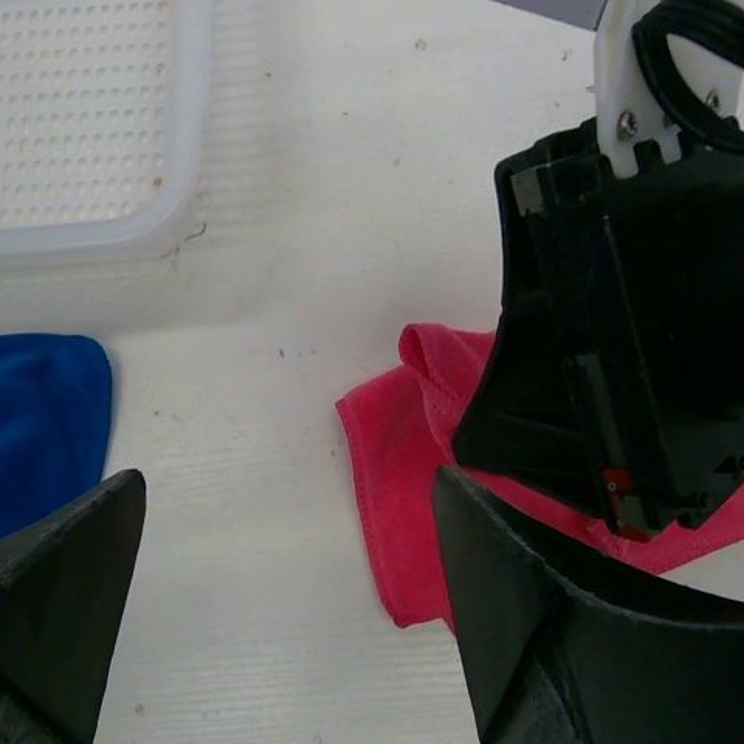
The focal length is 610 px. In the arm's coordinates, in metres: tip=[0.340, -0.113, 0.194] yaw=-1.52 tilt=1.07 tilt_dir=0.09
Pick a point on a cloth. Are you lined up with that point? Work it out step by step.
Cloth: pixel (400, 417)
Where the gripper would land, going straight down: (330, 497)
Error right in the image ≈ 0.038 m
Error up in the image ≈ 0.042 m
Image right, in the arm's axes = (cos(yaw), sin(yaw)) = (cos(-1.52), sin(-1.52)) = (0.051, -0.999)
Image up, in the arm's axes = (-sin(yaw), cos(yaw)) = (0.999, 0.051)
Move = error right × image right + error up × image up = 0.038 × (0.051, -0.999) + 0.042 × (0.999, 0.051) = (0.044, -0.036) m
New position = tip + move = (0.340, -0.113) + (0.044, -0.036) = (0.384, -0.149) m
Distance to move = √(0.044² + (-0.036)²) = 0.057 m
Lined up (within 0.02 m)? 0.057 ≥ 0.02, so no
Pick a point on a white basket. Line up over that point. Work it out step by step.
White basket: pixel (5, 130)
Where the gripper would land, going straight down: (330, 497)
Error right in the image ≈ -0.204 m
Error up in the image ≈ 0.227 m
Image right, in the arm's axes = (cos(yaw), sin(yaw)) = (cos(-1.52), sin(-1.52)) = (0.051, -0.999)
Image up, in the arm's axes = (-sin(yaw), cos(yaw)) = (0.999, 0.051)
Move = error right × image right + error up × image up = -0.204 × (0.051, -0.999) + 0.227 × (0.999, 0.051) = (0.216, 0.215) m
New position = tip + move = (0.340, -0.113) + (0.216, 0.215) = (0.556, 0.102) m
Distance to move = √(0.216² + 0.215²) = 0.305 m
Lined up before the move (within 0.02 m)? 0.305 ≥ 0.02, so no
